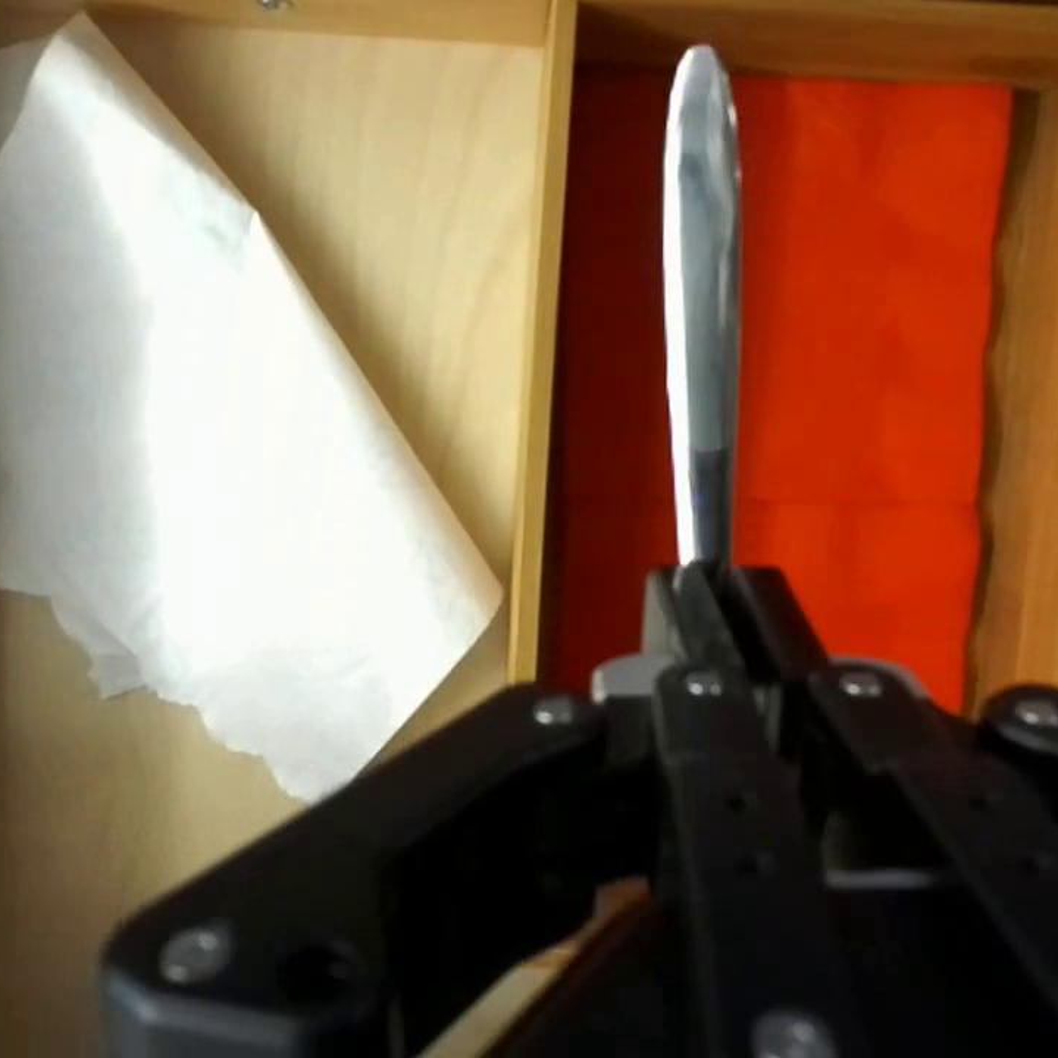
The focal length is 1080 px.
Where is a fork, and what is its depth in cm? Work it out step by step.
Pixel: (701, 278)
Opposite edges: (664, 304), (739, 304)
Apparent span = 739 − 664 = 75 px
Physical span ≈ 1.2 cm
Depth = focal length × physical span ÷ apparent span = 1080 × 1.2 ÷ 75 = 17.3 cm
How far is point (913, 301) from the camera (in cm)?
32.1
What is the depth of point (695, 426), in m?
0.168
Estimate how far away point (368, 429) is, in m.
0.320
